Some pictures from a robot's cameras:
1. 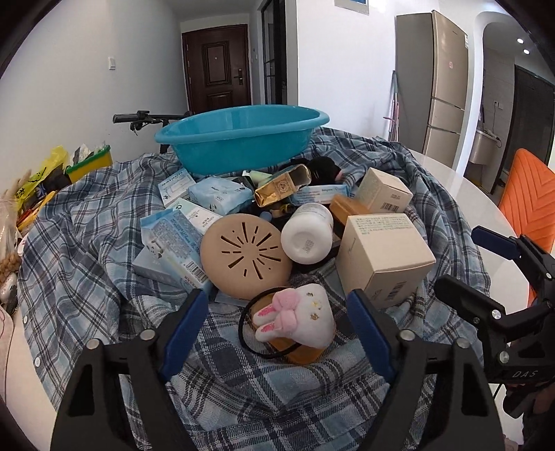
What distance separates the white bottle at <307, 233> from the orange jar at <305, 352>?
8.4cm
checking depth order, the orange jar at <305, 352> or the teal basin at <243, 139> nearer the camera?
The orange jar
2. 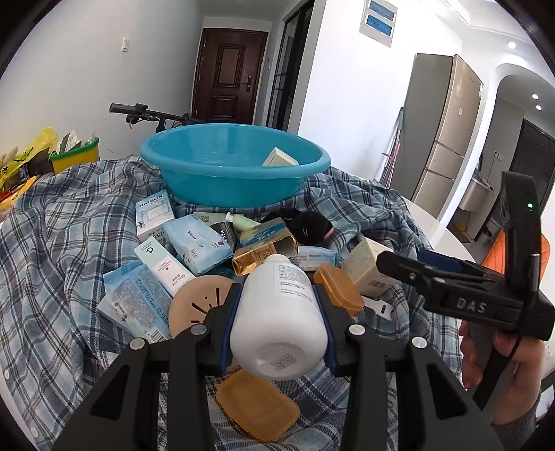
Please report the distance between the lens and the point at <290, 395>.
13.9cm
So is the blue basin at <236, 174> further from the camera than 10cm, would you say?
Yep
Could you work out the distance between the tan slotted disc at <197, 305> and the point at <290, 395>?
10.5cm
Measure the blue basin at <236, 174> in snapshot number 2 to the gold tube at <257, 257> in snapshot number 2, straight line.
10.6cm
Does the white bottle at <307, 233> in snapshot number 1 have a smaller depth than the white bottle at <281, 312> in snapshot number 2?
Nope
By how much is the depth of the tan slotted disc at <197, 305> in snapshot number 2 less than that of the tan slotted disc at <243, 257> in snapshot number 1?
2.5cm
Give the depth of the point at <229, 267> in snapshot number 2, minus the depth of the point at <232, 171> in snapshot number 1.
-10.1cm
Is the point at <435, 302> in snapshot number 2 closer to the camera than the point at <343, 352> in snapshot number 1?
Yep
